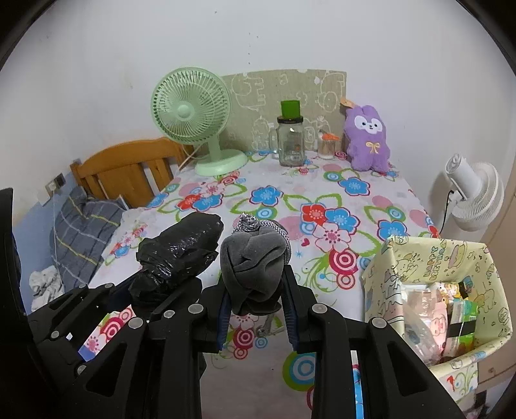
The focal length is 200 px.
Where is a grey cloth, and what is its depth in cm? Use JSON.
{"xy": [251, 256], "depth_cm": 9.0}
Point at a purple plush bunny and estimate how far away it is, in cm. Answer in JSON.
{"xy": [368, 150], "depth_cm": 45.6}
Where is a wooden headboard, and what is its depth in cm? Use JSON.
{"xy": [117, 166], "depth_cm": 77.6}
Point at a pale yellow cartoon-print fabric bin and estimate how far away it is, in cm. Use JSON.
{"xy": [405, 259], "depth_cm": 18.7}
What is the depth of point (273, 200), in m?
0.425
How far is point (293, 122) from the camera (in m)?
0.458
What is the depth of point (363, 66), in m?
0.402
